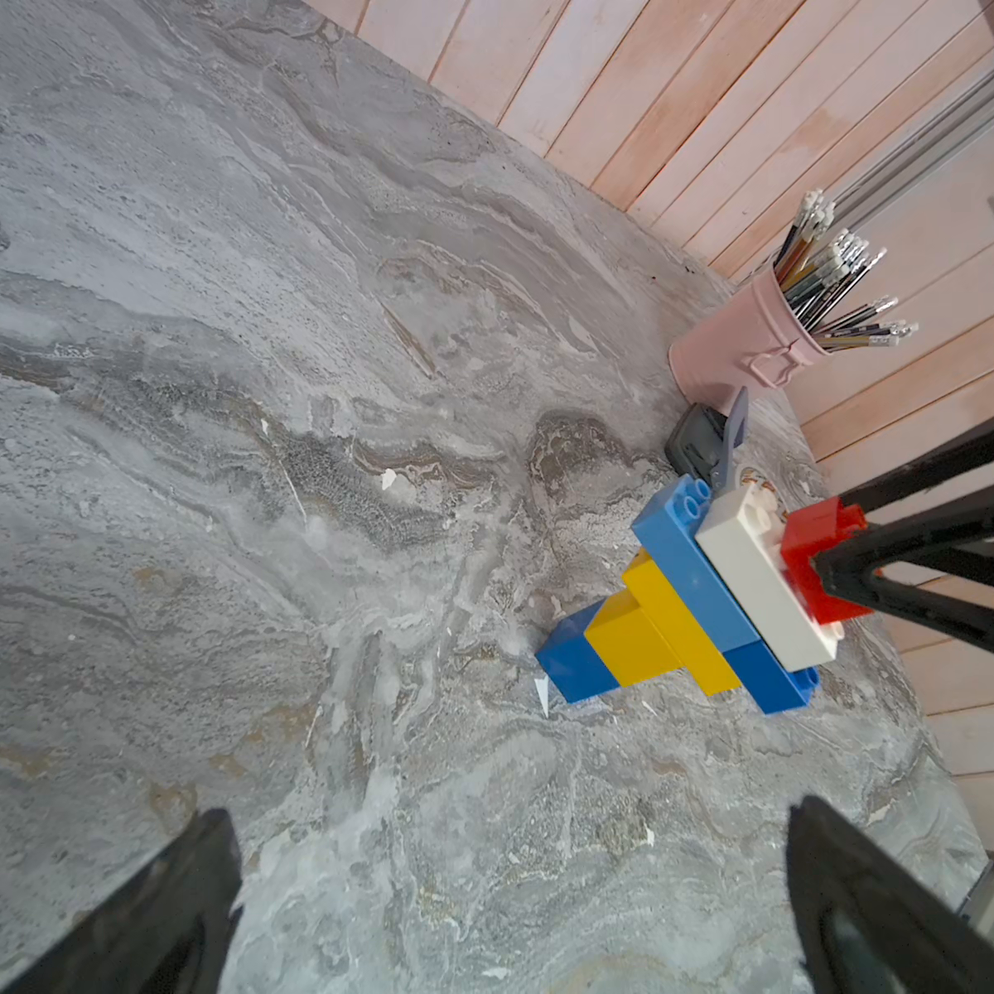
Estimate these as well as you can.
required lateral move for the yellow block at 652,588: right
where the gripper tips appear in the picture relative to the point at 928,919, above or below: above
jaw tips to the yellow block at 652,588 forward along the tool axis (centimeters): 13.0
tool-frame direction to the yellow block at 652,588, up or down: down
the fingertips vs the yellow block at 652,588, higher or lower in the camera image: lower
